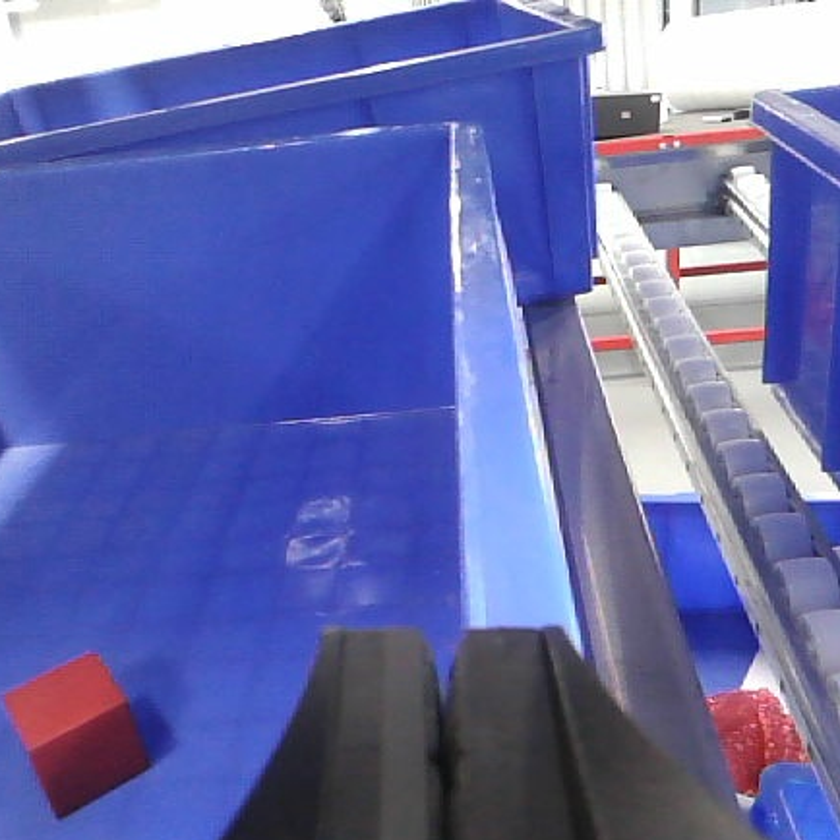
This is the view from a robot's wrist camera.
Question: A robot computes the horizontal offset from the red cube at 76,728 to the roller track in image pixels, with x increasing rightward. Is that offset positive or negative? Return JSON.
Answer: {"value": "positive"}

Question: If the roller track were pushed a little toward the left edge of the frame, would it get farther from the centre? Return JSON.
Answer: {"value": "no"}

